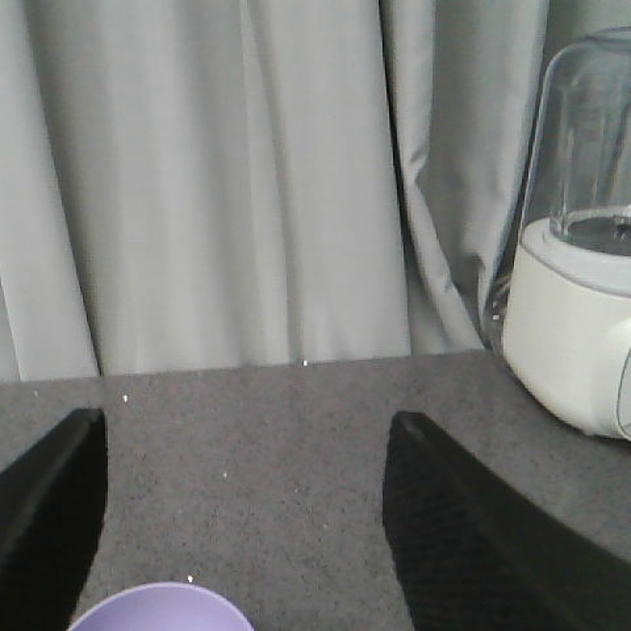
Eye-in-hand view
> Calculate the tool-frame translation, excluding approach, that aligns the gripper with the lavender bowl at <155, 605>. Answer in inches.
2.5 inches to the left, 11.3 inches down
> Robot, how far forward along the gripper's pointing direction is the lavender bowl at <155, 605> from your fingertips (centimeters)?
approximately 23.8 centimeters
